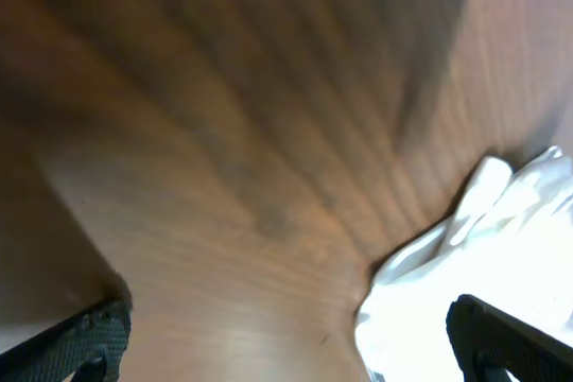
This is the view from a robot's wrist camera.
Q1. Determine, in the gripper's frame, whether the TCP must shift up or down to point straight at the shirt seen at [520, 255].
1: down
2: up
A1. 1: down

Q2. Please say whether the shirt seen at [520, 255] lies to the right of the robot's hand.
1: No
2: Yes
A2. 2: Yes

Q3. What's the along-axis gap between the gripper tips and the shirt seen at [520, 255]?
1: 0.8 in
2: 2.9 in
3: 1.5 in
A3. 2: 2.9 in

